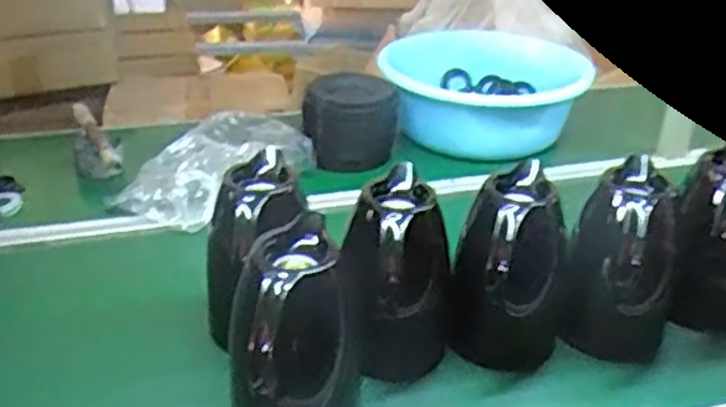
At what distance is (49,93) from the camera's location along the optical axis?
1.85 metres

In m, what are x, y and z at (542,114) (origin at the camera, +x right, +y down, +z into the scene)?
(0.318, -0.157, 1.355)

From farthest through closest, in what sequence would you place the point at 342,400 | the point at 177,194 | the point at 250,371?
the point at 177,194 > the point at 342,400 > the point at 250,371

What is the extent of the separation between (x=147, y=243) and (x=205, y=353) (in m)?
0.31

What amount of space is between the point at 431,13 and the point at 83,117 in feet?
3.78

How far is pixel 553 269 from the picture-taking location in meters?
0.84

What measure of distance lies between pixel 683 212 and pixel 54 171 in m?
0.96

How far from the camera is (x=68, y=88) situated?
1.91 m

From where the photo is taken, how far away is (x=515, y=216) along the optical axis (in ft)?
2.51

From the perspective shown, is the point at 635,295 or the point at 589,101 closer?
the point at 635,295

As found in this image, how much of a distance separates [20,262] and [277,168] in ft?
1.27

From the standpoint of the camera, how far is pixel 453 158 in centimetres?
137.3

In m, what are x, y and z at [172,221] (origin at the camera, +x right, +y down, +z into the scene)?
(-0.266, 0.025, 1.068)

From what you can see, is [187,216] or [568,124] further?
[568,124]

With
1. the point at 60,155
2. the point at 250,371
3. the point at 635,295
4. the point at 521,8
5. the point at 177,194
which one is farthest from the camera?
the point at 521,8

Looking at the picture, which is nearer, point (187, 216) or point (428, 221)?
point (428, 221)

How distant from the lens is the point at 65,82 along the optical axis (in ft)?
6.31

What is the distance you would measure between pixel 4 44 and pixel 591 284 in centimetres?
132.3

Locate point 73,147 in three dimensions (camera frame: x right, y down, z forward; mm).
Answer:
(-466, -91, 1232)

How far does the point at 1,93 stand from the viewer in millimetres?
1684

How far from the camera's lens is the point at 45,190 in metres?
1.27

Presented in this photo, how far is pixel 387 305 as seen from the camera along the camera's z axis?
0.75 metres

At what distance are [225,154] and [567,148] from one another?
63.0 centimetres
